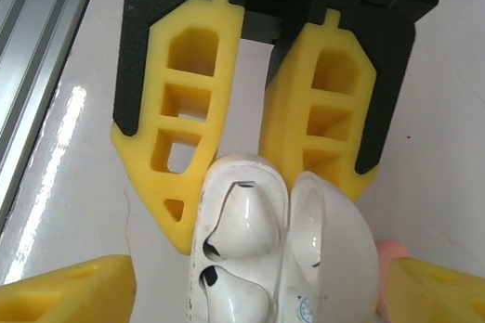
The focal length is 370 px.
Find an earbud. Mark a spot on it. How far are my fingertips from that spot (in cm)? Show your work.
Where the fingertips would meet: at (260, 273), depth: about 9.4 cm
Earbud: at (237, 301), depth: about 7.8 cm
Forward = object depth - fingertip depth = 7.8 - 9.4 = -1.6 cm
Right of the fingertips: about -0.5 cm
Down from the fingertips: about 0.0 cm
Distance = sqrt(forward^2 + right^2 + down^2) = sqrt((-1.6)^2 + (-0.5)^2 + 0.0^2) = 1.7 cm
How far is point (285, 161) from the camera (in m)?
0.088
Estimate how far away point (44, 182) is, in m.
0.260
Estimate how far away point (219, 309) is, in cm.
7.8
